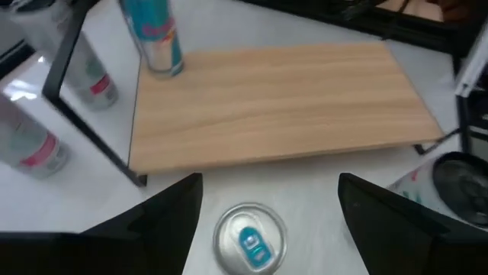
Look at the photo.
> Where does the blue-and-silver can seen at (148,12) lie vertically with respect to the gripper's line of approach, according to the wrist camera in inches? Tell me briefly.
Move 3.7 in up.
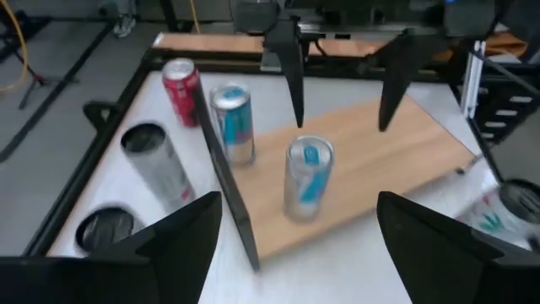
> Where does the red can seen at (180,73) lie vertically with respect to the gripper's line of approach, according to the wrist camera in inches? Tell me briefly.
Move 1.1 in up.
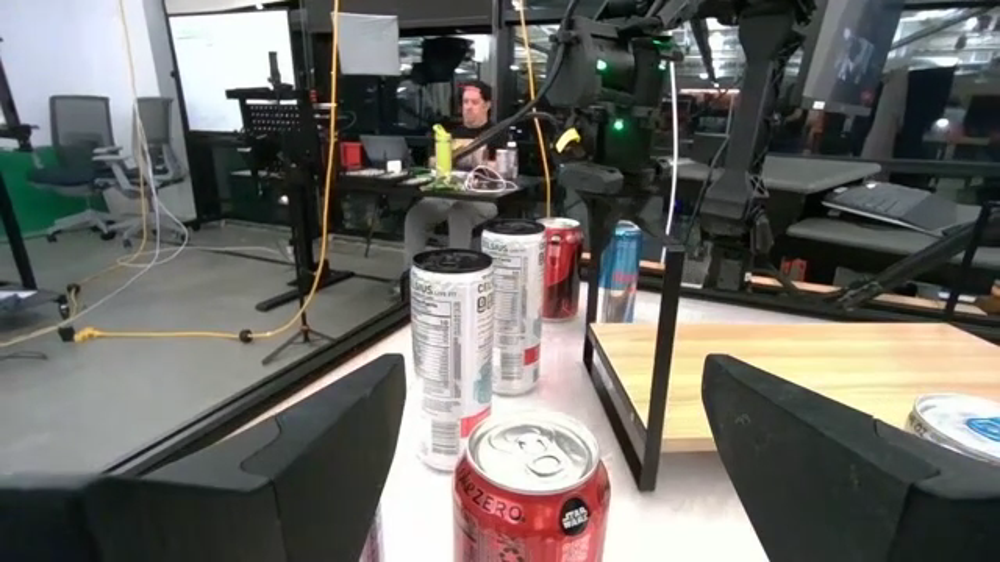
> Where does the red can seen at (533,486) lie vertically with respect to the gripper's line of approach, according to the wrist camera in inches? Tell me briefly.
Move 3.6 in down.
